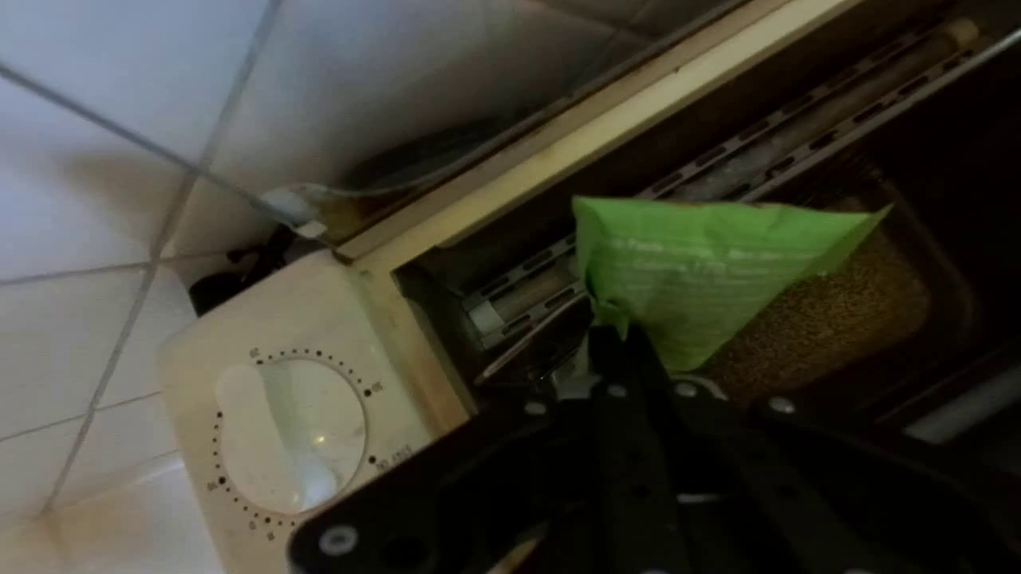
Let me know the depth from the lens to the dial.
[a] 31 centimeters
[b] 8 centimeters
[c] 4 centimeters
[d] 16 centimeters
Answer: [d] 16 centimeters
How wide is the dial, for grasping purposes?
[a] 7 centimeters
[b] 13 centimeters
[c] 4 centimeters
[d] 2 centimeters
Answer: [c] 4 centimeters
